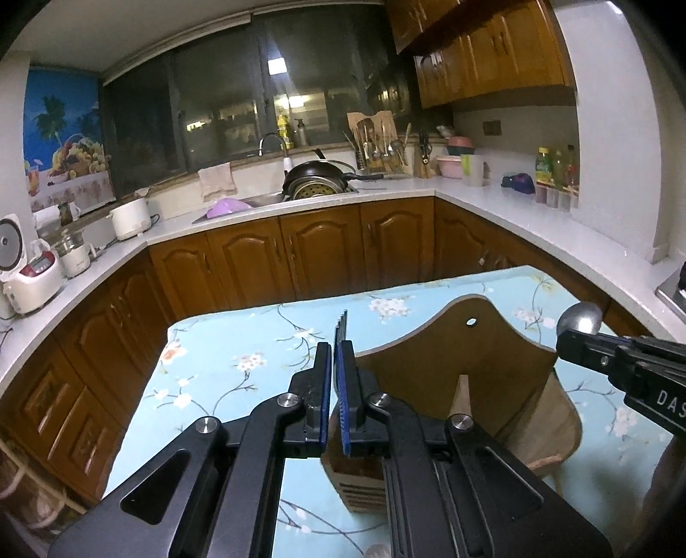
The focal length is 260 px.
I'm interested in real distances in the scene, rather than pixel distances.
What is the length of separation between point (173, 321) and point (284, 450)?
1.496m

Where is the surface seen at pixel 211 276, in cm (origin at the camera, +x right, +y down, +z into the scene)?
(-58.5, -2.8, 121.4)

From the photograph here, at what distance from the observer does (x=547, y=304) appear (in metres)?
0.358

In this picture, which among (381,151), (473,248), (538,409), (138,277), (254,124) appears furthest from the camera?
(254,124)

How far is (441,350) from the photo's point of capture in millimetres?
138

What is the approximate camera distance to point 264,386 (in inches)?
12.59

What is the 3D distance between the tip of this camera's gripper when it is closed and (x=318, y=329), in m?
0.284

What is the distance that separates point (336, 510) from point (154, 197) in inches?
77.92

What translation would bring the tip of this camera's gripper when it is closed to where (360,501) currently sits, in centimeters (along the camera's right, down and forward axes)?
(2.2, 12.1, 0.9)

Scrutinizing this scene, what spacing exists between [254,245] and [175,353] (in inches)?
32.77

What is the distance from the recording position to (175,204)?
1.539 m

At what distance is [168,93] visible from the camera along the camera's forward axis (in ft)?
4.258

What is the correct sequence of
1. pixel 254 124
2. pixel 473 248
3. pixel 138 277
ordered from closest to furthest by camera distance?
pixel 473 248 < pixel 138 277 < pixel 254 124

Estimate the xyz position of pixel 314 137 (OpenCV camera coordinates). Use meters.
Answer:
(-0.103, -0.956, 1.561)

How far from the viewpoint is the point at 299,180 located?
3.837ft

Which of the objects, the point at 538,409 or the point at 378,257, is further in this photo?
the point at 378,257

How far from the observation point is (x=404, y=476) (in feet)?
0.159

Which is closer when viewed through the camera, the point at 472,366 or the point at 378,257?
the point at 472,366

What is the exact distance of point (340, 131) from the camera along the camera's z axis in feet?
5.096

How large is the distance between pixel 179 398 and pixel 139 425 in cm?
7.9

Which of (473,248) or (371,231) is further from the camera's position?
(371,231)

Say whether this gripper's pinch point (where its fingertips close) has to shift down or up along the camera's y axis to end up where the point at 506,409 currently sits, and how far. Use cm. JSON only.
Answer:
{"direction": "down", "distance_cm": 5.5}

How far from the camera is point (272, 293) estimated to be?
1.284 meters

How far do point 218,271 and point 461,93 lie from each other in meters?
1.536

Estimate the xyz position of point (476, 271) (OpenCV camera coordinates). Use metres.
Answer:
(0.541, -0.038, 0.875)

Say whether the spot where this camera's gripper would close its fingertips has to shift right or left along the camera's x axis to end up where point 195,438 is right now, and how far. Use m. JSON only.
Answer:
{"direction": "left", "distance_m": 0.037}

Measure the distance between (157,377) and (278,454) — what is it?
39.8 cm
